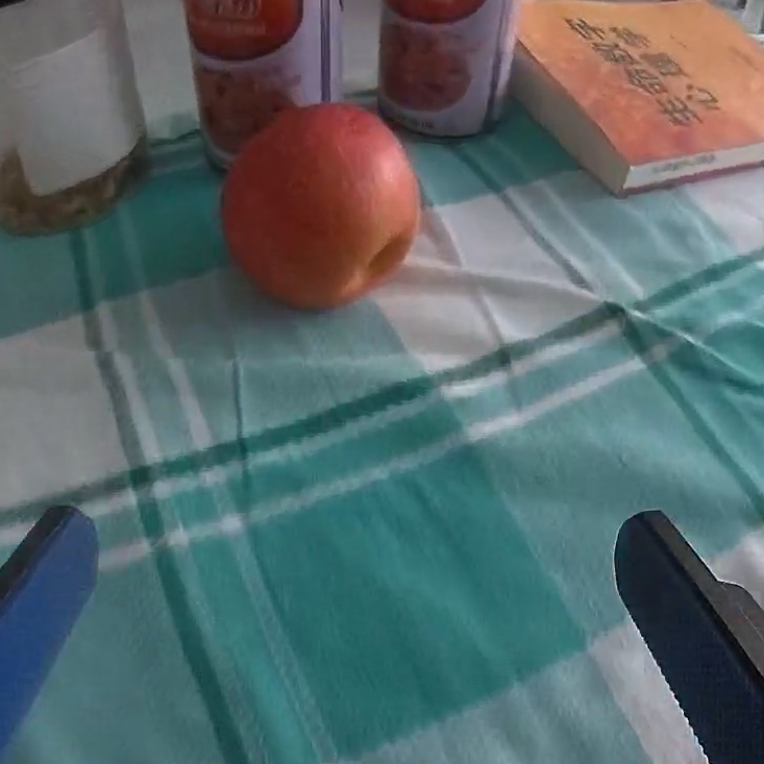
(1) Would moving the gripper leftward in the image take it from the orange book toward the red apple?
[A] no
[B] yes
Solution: B
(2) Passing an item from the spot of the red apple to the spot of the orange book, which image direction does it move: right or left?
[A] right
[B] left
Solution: A
